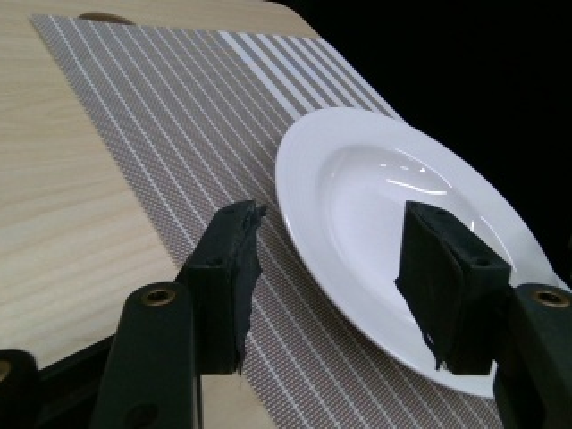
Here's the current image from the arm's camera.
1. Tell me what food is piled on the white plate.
There is no food visible on the plate; it looks empty.
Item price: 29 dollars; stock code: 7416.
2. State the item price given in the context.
29 dollars
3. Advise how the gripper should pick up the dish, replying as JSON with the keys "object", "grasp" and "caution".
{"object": "white plate", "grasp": "pinch the rim with one finger above and one below", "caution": "use gentle force and keep it level, as the glossy surface may slip"}
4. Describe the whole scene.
A glossy white plate with a wide rim sits on a striped woven placemat on a light wood-look table. Two dark gripper fingers reach in from the bottom of the view. The area beyond the table is very dark.
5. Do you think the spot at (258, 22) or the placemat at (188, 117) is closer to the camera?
placemat at (188, 117)
